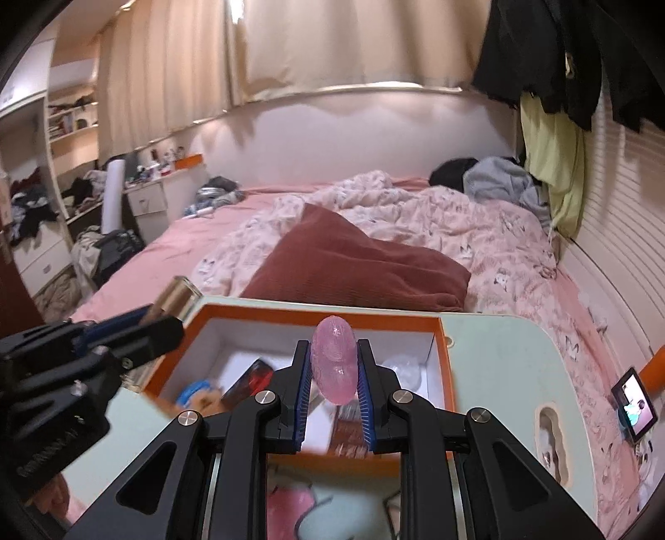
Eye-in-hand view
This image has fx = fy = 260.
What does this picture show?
A black gripper holds a shiny pink egg-shaped object in front of an open box on a small table, with an unmade bed behind it.
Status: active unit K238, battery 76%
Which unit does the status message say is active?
The active unit is K238.
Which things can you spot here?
Gripper, pink oval object, open box, table, pillow, bed, curtains, hanging clothes, phone
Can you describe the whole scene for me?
This is a lived-in bedroom with a pink bed, a reddish-brown pillow and beige curtains drawn across the window. In front, a black gripper holds a pink oval object near an orange-rimmed box on a pale green table. Clothes hang on the right, and shelves and drawers stand on the left.
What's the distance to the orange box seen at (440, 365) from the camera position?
About 201 millimetres.
